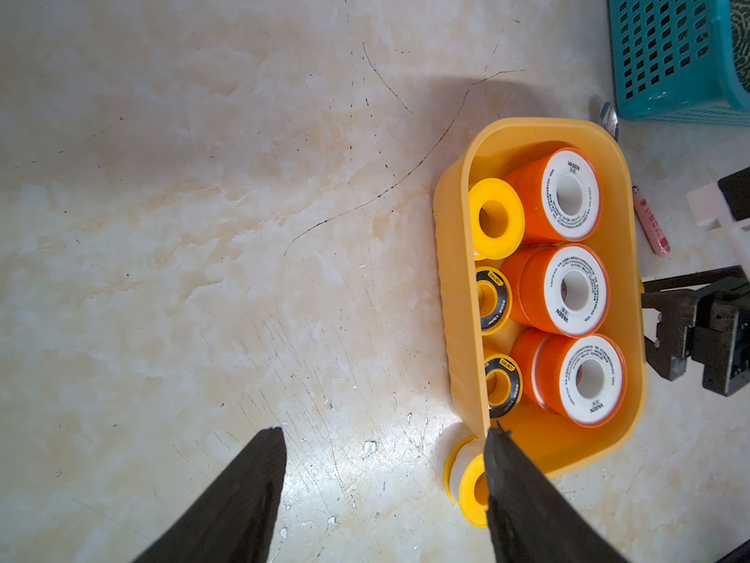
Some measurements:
1. in the photo, which way should the gripper shift sideways to get out of the way of the yellow spool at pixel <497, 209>? Format: JSON
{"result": "left"}
2. Down or up — which way should the gripper shift in the frame to retreat from the yellow spool? Format: JSON
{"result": "down"}
3. Is the shallow yellow-orange plastic storage box at pixel <559, 444> located right or left of the gripper in the camera view? Format: JSON
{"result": "right"}
4. As seen in the frame, should the yellow spool be carried up or down to reach the shallow yellow-orange plastic storage box at pixel <559, 444>? Format: JSON
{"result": "down"}
